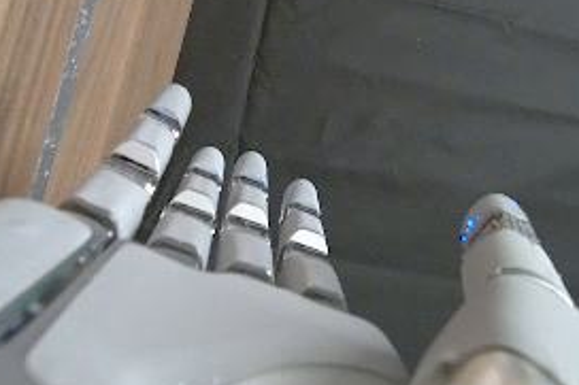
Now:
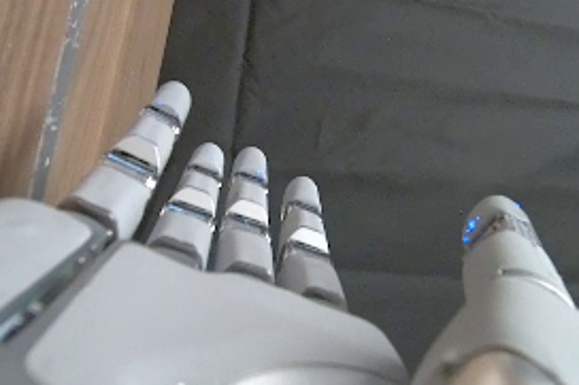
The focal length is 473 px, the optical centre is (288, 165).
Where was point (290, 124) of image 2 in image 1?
[295, 120]
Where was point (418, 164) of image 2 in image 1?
[415, 167]
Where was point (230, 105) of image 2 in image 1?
[241, 95]
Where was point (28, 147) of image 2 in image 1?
[27, 167]
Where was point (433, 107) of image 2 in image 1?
[437, 113]
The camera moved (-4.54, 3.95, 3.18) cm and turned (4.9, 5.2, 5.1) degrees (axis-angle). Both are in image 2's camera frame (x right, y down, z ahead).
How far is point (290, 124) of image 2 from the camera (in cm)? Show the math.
Same point in image 1: (295, 120)
Lens distortion: small
Corrected for the turn = (295, 120) rotated by (-4.9, -5.2, -5.1) degrees = (250, 162)
Shift in x = 250 - 290 = -40 px
Pixels from centre = 250 - 288 = -38 px
Depth = (focal length * move right - pixels from centre * move ahead) / shift = (473 * (-4.54) - (-38) * 3.18) / (-40) = (-2147.42 - (-120.84)) / (-40) = -2026.58 / (-40) = 50.7 cm
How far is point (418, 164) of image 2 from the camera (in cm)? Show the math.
Same point in image 1: (415, 167)
Lens distortion: small
Corrected for the turn = (415, 167) rotated by (-4.9, -5.2, -5.1) degrees = (372, 198)
Shift in x = 372 - 418 = -46 px
Pixels from centre = 372 - 288 = 84 px
Depth = (focal length * move right - pixels from centre * move ahead) / shift = (473 * (-4.54) - 84 * 3.18) / (-46) = (-2147.42 - 267.12) / (-46) = -2414.54 / (-46) = 52.5 cm
